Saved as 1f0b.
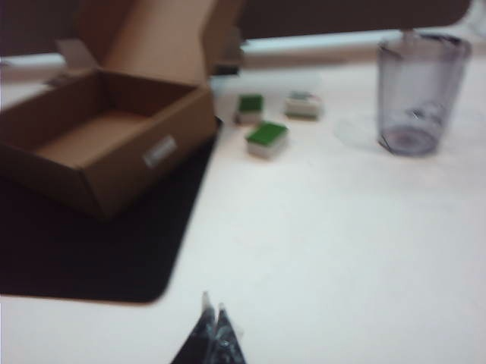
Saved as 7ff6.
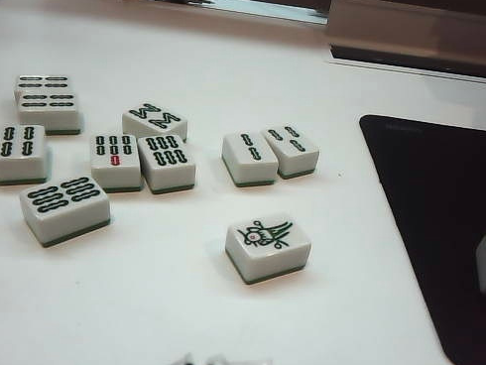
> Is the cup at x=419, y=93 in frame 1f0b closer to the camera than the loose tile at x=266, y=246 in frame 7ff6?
no
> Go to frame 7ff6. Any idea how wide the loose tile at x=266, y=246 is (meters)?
~0.050 metres
